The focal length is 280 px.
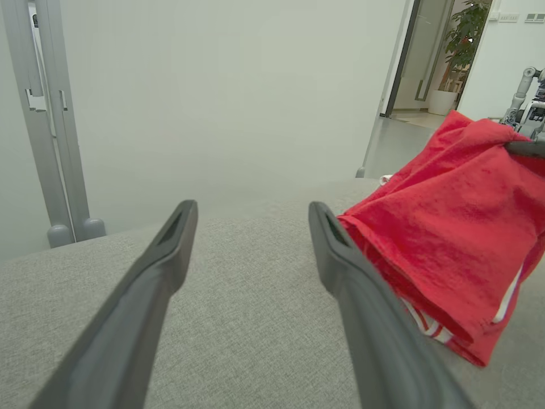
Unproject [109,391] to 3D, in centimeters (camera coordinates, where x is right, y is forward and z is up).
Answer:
(-3.2, 5.1, -3.7)

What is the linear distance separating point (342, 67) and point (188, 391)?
0.92m

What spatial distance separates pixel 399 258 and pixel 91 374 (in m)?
0.25

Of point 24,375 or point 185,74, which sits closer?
point 24,375

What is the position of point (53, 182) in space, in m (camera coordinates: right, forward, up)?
(-0.430, 0.495, 0.042)

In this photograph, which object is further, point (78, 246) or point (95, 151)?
point (95, 151)

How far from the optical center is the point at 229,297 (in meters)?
0.25

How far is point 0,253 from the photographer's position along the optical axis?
0.48 meters

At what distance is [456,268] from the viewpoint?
0.795 ft

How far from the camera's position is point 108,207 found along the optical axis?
0.58 meters

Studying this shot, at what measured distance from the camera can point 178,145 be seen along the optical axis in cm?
62.9

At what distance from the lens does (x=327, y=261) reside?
87 mm

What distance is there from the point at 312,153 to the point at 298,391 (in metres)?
0.82

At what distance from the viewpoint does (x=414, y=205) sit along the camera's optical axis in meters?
0.26

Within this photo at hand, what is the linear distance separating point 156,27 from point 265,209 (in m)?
0.42

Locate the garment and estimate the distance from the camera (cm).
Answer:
(455, 239), 24.7 cm

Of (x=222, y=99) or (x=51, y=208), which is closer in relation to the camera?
(x=51, y=208)

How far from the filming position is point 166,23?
50.9 cm
